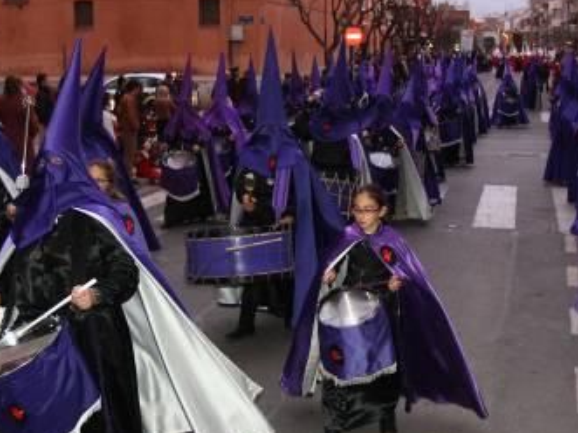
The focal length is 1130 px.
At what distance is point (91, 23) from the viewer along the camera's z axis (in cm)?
4897

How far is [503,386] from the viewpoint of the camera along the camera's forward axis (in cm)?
818

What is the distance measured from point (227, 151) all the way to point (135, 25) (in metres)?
34.0

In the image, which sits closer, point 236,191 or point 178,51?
point 236,191

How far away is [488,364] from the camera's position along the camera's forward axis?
345 inches

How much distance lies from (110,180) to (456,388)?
2.80 meters

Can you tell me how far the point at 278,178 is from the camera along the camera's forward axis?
957 centimetres

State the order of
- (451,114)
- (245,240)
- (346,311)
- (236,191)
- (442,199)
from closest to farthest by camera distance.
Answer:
(346,311)
(245,240)
(236,191)
(442,199)
(451,114)

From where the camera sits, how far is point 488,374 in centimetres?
848

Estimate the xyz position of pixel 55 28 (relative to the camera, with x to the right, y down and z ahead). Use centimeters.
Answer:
(-1027, -824, 4935)

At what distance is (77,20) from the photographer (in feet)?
161

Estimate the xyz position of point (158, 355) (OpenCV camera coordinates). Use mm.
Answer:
(-716, 758, 6189)

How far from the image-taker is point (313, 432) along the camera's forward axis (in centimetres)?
722

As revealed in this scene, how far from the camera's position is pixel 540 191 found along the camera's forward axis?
19.3 m

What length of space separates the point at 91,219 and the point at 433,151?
42.2ft

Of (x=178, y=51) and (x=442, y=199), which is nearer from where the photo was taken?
(x=442, y=199)

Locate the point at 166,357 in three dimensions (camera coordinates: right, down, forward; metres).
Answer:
(-0.66, 0.76, 6.13)

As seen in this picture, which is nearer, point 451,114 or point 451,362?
point 451,362

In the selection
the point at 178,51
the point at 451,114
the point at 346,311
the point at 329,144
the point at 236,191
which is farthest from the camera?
the point at 178,51

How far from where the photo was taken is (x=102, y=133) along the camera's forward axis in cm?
1118

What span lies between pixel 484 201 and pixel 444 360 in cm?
1102

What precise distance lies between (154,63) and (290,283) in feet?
131

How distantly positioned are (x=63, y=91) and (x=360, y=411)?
8.63 ft
